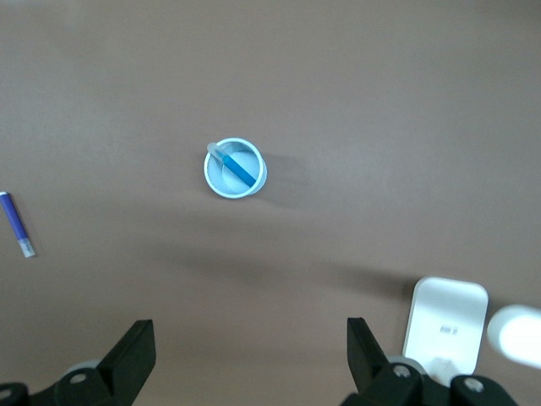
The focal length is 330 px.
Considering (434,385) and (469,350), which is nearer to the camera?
(434,385)

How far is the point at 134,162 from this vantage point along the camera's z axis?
59.8 cm

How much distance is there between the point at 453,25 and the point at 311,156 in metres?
0.320

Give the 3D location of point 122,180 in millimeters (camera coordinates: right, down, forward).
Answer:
(-276, -44, 602)

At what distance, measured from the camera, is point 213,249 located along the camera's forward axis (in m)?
0.597

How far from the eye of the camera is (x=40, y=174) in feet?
2.012

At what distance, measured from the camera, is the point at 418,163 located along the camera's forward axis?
56.0 centimetres

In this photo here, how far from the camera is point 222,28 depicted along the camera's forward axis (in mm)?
573

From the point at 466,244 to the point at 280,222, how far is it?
0.324m

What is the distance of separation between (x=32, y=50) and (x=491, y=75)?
2.680ft

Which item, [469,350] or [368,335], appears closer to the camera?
[368,335]

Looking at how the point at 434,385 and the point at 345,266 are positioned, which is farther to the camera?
the point at 345,266

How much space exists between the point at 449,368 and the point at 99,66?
79.9cm

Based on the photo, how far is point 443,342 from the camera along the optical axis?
55.5cm

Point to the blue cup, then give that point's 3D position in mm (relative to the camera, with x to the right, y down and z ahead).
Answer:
(215, 181), at (-92, -37, 524)

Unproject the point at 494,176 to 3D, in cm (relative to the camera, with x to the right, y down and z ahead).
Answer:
(37.8, -4.8, 55.2)

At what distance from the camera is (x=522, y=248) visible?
554 mm

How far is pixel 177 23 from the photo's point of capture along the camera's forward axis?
579 millimetres
